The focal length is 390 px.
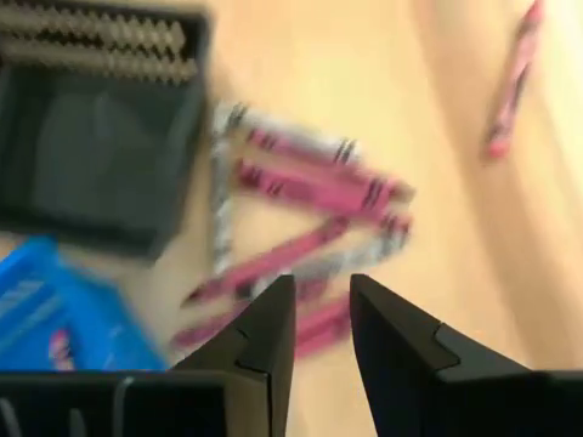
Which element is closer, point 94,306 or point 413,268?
point 94,306

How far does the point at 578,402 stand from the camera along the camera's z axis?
36 millimetres

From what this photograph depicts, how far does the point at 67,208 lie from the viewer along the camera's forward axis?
8.41 inches

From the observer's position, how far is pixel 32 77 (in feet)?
0.752

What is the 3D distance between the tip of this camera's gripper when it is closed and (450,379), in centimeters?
5.5

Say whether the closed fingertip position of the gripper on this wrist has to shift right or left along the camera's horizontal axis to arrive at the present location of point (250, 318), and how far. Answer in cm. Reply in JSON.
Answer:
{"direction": "left", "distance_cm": 1.8}

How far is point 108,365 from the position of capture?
14.5 cm

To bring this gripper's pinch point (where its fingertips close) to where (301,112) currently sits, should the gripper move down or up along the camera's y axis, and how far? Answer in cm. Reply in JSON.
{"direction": "up", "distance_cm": 7.8}

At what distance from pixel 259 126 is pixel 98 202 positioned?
0.097m

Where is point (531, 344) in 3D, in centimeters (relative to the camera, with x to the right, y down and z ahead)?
(11.6, 6.1, 18.8)

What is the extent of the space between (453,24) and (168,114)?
0.167m

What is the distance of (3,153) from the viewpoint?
22.3 cm

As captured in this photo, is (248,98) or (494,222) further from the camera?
(248,98)

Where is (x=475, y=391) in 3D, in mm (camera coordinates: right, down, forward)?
(23, 22, 49)

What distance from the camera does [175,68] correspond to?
0.674 feet

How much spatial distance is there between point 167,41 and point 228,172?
7.0cm

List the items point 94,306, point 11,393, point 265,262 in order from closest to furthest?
point 11,393
point 94,306
point 265,262

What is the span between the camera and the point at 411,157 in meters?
0.207

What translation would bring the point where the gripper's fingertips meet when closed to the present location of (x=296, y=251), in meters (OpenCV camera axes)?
(-0.008, -0.003, 0.089)

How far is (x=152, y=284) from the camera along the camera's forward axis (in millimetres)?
205

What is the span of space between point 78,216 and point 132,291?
52 mm

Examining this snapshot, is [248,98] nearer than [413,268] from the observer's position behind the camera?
No

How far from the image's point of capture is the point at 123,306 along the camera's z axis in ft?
0.657

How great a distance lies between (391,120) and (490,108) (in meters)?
0.053

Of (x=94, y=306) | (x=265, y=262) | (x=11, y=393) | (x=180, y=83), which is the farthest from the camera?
(x=180, y=83)

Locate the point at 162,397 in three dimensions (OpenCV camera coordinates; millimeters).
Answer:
(-12, 16, 35)

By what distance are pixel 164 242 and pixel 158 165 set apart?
0.235 feet
